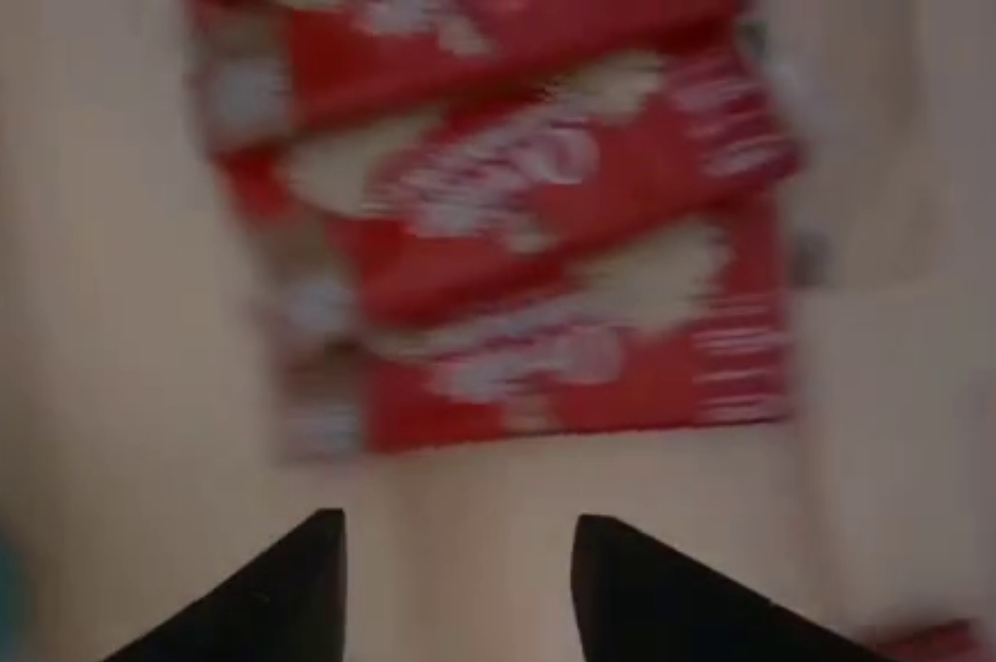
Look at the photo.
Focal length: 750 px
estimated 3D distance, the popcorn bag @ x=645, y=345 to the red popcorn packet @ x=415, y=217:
7.6cm
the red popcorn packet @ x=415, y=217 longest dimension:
14.7cm
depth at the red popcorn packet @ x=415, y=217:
20.8cm
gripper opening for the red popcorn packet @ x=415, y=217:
5.4cm
